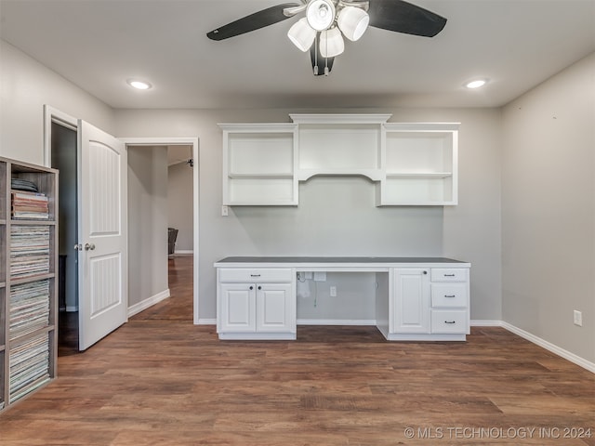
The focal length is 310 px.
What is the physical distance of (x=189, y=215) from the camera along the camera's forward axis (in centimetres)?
1050

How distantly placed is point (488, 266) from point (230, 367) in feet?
9.46

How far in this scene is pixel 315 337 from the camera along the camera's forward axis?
3.04 metres

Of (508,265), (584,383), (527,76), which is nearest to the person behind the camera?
(584,383)

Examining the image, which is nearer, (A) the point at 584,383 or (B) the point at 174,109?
(A) the point at 584,383

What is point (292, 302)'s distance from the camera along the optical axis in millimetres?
2928

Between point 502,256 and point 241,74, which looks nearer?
point 241,74

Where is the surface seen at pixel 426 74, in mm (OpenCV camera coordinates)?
(1115, -1284, 2654)

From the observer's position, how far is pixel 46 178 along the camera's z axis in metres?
2.21

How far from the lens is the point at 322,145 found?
3.27m

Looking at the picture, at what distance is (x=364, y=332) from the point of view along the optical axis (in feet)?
10.5

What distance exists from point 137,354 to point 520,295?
12.1 ft

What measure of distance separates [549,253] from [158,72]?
148 inches

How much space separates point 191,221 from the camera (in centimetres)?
1030

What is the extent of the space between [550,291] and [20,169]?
14.1 ft

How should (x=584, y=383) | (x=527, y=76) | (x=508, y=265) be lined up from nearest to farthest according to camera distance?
1. (x=584, y=383)
2. (x=527, y=76)
3. (x=508, y=265)

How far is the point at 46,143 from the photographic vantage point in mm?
2496

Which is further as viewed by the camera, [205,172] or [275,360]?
[205,172]

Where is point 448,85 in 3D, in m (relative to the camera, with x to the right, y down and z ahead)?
(1.40, -1.28, 2.84)

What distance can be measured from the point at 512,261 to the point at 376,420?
7.92ft

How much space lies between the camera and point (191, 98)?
316 centimetres

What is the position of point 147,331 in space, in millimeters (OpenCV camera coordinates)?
(-1572, 1134, 3209)

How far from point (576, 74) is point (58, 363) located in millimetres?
4777
